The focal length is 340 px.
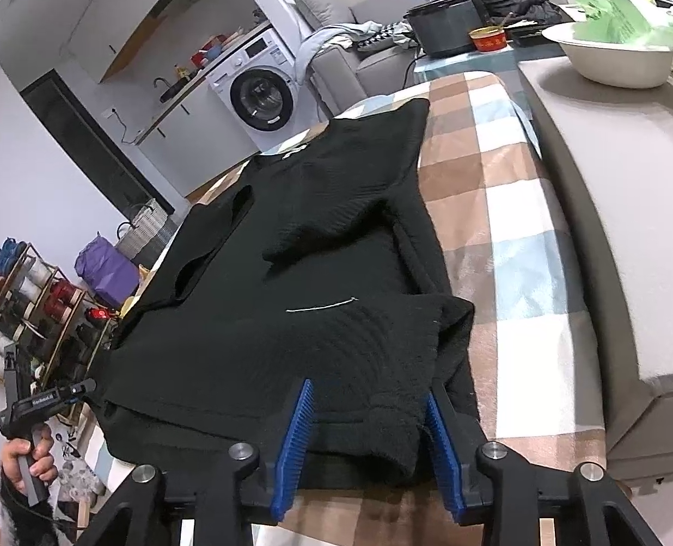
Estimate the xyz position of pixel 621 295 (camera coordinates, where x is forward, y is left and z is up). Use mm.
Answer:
(96, -111, -5)

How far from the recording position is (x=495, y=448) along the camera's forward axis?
0.230ft

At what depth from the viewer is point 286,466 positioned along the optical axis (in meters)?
0.075

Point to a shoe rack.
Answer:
(24,301)

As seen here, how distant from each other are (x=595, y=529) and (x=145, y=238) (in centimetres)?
200.4

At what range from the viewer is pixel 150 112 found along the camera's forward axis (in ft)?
8.973

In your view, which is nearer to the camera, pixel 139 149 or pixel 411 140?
pixel 411 140

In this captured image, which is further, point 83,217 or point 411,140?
point 83,217

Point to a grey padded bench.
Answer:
(650, 258)

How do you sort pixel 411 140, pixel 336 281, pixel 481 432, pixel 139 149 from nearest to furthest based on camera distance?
1. pixel 481 432
2. pixel 336 281
3. pixel 411 140
4. pixel 139 149

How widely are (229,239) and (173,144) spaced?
288.8 centimetres

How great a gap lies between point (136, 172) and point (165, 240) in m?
1.743

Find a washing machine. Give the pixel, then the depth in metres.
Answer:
[258, 94], 2.120 metres

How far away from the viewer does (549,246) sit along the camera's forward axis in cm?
18.2

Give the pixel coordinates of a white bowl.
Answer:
[607,56]

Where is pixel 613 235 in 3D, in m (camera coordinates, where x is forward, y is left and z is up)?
(0.108, -0.119, 0.020)

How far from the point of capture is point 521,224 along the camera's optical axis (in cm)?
20.6

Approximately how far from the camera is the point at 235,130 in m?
2.441

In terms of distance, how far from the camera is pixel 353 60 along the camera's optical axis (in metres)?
1.625

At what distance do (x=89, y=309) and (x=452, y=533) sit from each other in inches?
81.12

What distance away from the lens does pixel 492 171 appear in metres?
0.262
